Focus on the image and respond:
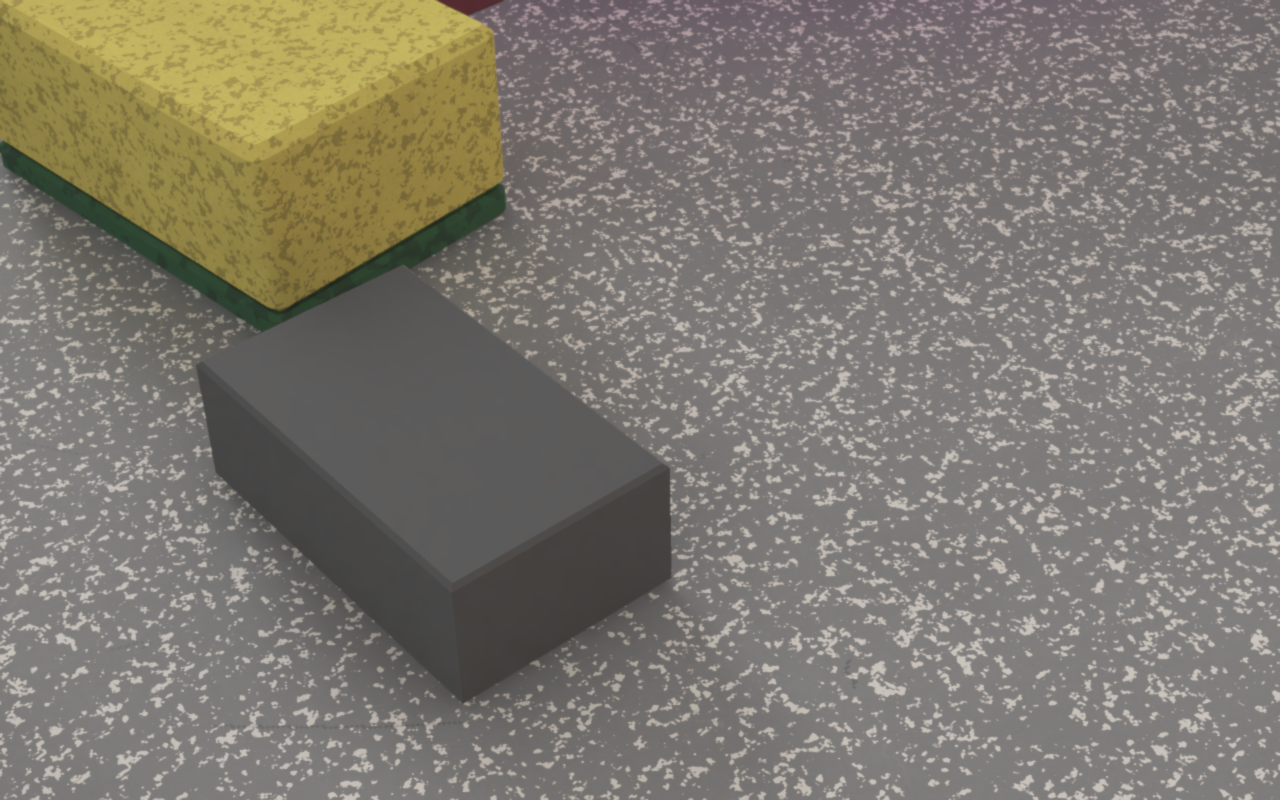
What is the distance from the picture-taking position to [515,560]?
1.060 ft

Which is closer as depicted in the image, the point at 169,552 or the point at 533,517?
the point at 533,517

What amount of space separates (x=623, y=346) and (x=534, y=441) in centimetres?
6.0

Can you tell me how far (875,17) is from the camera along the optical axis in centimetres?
48.1

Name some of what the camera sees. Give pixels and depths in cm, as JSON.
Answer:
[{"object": "sponge", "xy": [258, 135], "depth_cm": 37.7}]

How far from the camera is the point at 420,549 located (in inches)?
12.71

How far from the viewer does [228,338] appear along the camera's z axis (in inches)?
15.78

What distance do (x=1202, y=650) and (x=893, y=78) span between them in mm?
164

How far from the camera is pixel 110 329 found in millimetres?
403

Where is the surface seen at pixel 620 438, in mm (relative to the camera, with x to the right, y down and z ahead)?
(-3, 6, 341)

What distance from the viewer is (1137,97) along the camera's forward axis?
0.46 meters

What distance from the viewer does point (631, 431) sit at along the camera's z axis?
379 millimetres

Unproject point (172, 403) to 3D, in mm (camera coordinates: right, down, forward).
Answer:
(-79, 1, 387)

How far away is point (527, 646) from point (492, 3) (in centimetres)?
19.6

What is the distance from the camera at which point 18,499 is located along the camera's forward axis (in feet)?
1.21

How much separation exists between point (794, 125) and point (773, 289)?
5.4 cm

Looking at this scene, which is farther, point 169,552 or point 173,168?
point 173,168

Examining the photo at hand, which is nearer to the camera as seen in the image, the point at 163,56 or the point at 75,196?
the point at 163,56
